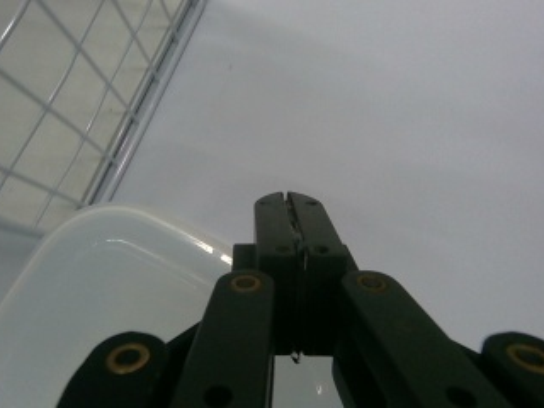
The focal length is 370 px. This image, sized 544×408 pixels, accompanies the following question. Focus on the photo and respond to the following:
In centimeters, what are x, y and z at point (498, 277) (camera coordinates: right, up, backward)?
(10.2, -3.3, -17.0)

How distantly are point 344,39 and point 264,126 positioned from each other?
2.64 inches

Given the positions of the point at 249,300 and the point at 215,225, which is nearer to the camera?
the point at 249,300

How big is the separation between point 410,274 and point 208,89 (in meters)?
0.139

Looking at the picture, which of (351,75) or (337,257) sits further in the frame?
(351,75)

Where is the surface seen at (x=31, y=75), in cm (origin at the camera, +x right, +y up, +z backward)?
(-12.8, 6.9, -19.0)

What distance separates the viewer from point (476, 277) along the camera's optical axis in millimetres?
170

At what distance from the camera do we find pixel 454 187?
18.1 centimetres

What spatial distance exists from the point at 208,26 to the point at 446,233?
16.8cm

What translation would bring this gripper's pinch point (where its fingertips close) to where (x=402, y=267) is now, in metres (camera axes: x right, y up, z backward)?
(0.056, -0.023, -0.059)

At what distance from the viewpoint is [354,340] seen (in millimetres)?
69

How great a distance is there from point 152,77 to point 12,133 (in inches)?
3.02

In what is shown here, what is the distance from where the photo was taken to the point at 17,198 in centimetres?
17.4

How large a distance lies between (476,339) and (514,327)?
1.8cm

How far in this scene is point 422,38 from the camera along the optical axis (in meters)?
0.203

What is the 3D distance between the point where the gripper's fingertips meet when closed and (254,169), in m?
0.079

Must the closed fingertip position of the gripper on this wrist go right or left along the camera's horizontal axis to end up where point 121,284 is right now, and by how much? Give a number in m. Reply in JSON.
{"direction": "left", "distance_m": 0.074}

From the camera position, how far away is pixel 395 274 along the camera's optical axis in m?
0.171

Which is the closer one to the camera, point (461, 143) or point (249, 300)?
point (249, 300)

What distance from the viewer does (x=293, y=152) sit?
18.8 cm

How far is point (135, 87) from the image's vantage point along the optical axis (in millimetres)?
187

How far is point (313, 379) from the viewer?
15.9 centimetres

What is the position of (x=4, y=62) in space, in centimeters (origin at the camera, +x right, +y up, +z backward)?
(-14.6, 7.7, -19.3)

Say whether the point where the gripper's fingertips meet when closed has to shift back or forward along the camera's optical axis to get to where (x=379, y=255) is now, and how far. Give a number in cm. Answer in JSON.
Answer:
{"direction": "forward", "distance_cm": 6.1}

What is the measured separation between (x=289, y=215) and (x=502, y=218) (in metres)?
0.124
